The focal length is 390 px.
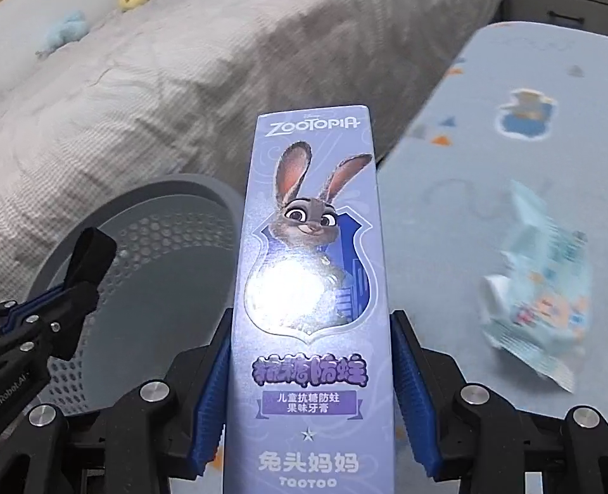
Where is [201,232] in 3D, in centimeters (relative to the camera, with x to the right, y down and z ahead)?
(-10.7, -1.5, 39.5)

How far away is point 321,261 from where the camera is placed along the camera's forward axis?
111mm

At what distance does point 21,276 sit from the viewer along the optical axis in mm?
386

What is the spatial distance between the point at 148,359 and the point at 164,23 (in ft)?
2.215

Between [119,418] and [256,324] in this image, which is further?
[256,324]

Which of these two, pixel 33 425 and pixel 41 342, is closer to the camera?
pixel 33 425

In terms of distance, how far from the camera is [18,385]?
117 mm

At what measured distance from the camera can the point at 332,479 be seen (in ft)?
0.274

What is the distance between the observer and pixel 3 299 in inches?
14.83

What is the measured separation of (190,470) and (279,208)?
8.1cm

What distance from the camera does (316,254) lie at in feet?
0.367

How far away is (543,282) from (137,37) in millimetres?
845

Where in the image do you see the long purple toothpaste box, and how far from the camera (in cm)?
(310, 305), 10.5 cm

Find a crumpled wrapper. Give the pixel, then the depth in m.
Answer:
(536, 299), 0.164 m

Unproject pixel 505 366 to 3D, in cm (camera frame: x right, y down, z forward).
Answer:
(11.1, 6.8, 19.0)

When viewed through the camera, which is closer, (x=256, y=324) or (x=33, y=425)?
(x=33, y=425)

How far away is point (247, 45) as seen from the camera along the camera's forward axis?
1.644 ft

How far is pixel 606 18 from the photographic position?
0.774 m
